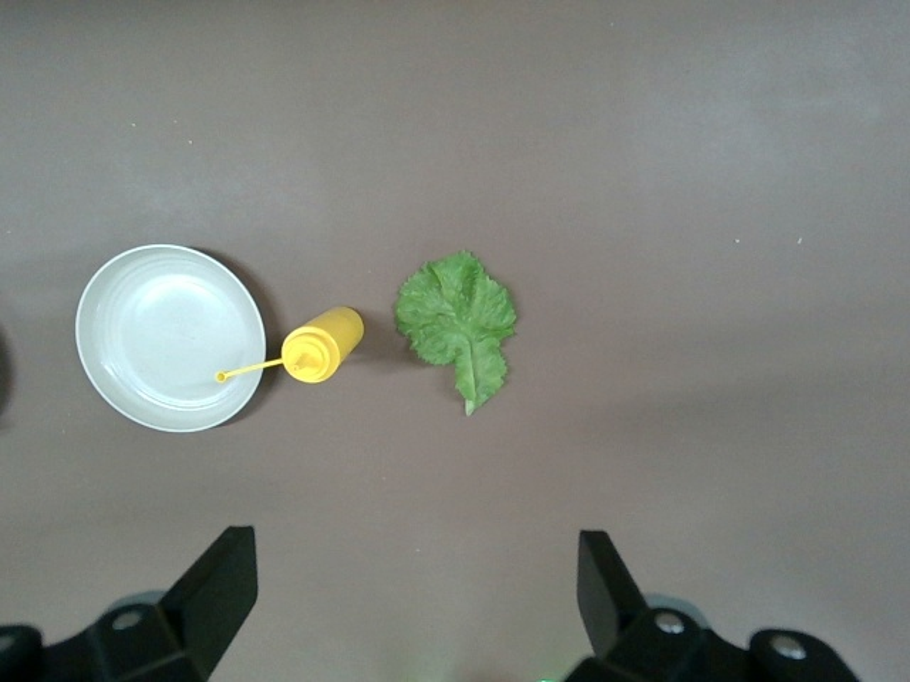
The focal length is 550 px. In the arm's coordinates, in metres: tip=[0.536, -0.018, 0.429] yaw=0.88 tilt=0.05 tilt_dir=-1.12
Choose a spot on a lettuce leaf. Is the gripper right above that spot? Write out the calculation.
Lettuce leaf: at (452, 311)
Where the gripper would land: (451, 338)
Gap right in the picture: about 0.001 m
Gap up in the picture: about 0.027 m
Picture right, in the arm's axes = (cos(yaw), sin(yaw)) = (cos(0.88), sin(0.88)) = (0.637, 0.771)
Picture up, in the arm's axes = (-sin(yaw), cos(yaw)) = (-0.771, 0.637)
Move = gap right * picture right + gap up * picture up = 0.001 * (0.637, 0.771) + 0.027 * (-0.771, 0.637) = (-0.020, 0.018) m
Target = tip + move = (0.536, -0.018) + (-0.020, 0.018) = (0.516, 0.000) m
Length of the move = sqrt((-0.020)^2 + 0.018^2) = 0.027 m
Lined up (within 0.02 m)? 0.027 >= 0.02, so no
